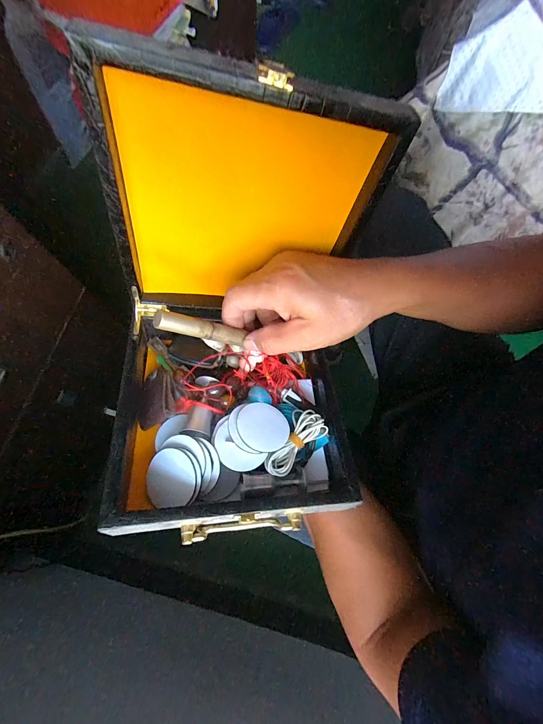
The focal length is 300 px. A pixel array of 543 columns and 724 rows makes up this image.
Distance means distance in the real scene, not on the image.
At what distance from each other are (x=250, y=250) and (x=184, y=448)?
0.189 meters

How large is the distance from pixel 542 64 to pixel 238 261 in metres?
0.510

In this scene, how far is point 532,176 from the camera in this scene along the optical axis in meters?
0.479

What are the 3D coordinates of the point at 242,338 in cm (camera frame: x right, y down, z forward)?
(-2.6, -2.1, 26.7)

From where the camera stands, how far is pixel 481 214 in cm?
54.1

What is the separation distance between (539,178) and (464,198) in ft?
0.334

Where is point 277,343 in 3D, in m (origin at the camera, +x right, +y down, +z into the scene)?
(0.005, -0.015, 0.249)

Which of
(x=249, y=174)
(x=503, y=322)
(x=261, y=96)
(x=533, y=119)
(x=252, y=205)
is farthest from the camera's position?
(x=533, y=119)

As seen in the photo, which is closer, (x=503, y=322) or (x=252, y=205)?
(x=252, y=205)

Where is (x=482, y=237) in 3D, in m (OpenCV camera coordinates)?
(0.410, -0.243, 0.582)

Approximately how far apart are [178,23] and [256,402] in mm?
1372

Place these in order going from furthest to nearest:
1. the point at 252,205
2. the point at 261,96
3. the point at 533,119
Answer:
the point at 533,119 → the point at 252,205 → the point at 261,96

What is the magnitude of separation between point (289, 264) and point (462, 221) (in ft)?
1.681

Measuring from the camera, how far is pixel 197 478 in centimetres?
24.5

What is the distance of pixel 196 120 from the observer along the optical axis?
0.625 feet

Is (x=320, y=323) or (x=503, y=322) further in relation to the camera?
(x=503, y=322)

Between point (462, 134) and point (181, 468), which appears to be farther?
point (462, 134)

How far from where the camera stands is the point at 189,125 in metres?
0.194

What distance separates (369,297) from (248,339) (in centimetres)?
10.5

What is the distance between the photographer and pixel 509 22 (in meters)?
0.402

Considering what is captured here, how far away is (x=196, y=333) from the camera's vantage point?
9.34 inches

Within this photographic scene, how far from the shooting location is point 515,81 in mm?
421

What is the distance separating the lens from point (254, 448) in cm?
25.6
